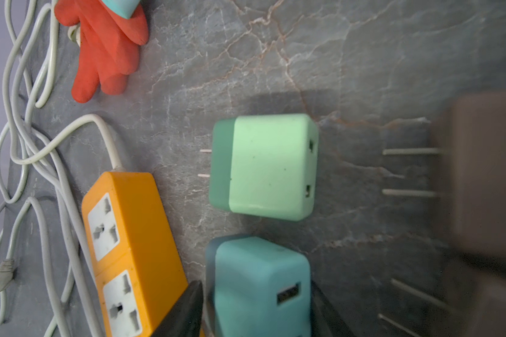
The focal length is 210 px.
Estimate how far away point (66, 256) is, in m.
0.242
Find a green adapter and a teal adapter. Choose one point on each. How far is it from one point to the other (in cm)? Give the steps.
Green adapter: pixel (263, 167), depth ~ 8.5 cm
Teal adapter: pixel (257, 275), depth ~ 7.1 cm
Gap in the image plane ~ 3.6 cm
Depth gap = 8.5 - 7.1 = 1.4 cm
Straight-line distance = sqrt(gap in the image plane**2 + depth gap**2) = sqrt(3.6**2 + 1.4**2) = 3.9 cm
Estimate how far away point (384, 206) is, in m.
0.085
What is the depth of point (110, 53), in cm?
17.6
